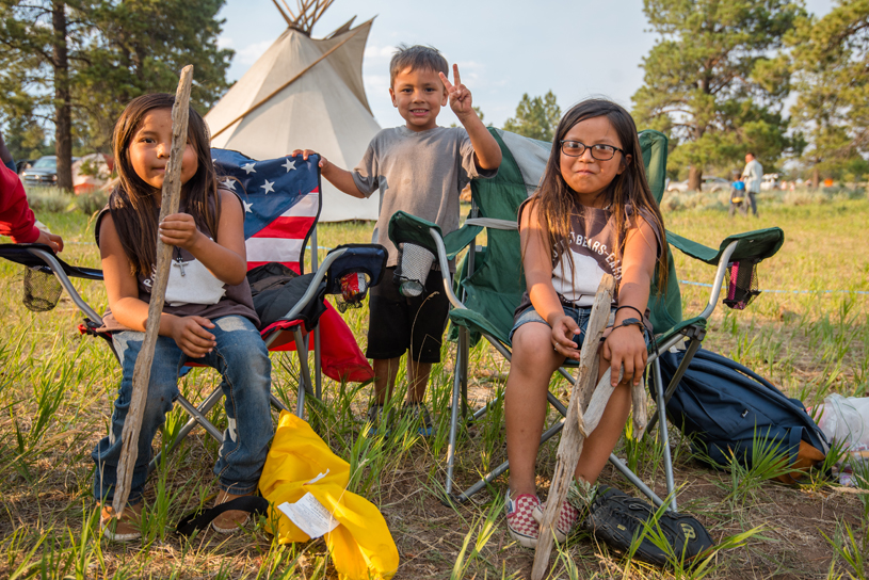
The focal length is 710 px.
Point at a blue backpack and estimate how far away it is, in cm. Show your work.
Pixel: (737, 411)
Edges: (662, 379), (826, 451)
Size in pixels = √((826 − 662)² + (451 − 379)²) = 179 px
True size ≈ 38.3 cm
Distance = focal length × true size ÷ size in pixels = 710 × 38.3 ÷ 179 = 151.9 cm
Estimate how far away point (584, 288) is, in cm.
139.6
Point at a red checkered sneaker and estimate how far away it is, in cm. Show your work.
Pixel: (522, 519)
Edges: (520, 495), (526, 547)
Size in pixels = √((526 − 520)² + (547 − 495)²) = 52 px
True size ≈ 9.0 cm
Distance = focal length × true size ÷ size in pixels = 710 × 9.0 ÷ 52 = 122.9 cm
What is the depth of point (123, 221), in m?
1.266
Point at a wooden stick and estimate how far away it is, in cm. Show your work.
Pixel: (157, 295)
Edges: (118, 516), (189, 65)
Size in pixels = √((189 − 118)² + (516 − 65)²) = 457 px
True size ≈ 71.0 cm
Distance = focal length × true size ÷ size in pixels = 710 × 71.0 ÷ 457 = 110.3 cm
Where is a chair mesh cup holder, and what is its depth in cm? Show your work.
Pixel: (413, 270)
Edges: (407, 296), (418, 245)
Size in pixels = √((418 − 407)² + (296 − 245)²) = 52 px
True size ≈ 11.1 cm
Distance = focal length × true size ÷ size in pixels = 710 × 11.1 ÷ 52 = 151.6 cm
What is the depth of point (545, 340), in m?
1.248
